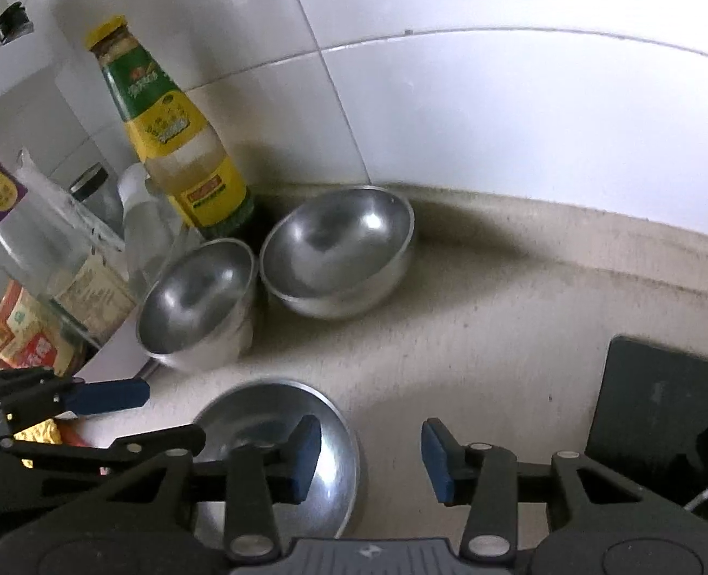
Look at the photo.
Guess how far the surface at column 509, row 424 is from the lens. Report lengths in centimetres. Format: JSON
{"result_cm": 20.8}
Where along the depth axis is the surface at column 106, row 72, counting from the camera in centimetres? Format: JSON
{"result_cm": 24.2}
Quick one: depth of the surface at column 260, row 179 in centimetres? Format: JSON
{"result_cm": 39.5}
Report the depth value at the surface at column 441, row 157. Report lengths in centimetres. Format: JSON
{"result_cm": 27.5}
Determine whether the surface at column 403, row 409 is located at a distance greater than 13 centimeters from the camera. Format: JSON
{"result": true}
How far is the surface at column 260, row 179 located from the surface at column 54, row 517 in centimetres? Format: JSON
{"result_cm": 38.0}
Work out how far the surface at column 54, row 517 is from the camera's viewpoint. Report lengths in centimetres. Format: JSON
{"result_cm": 4.8}
